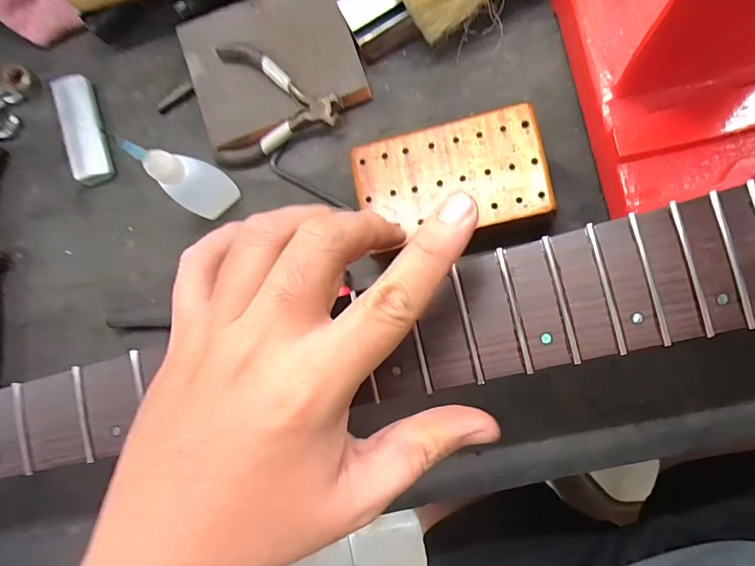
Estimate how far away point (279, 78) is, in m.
0.29
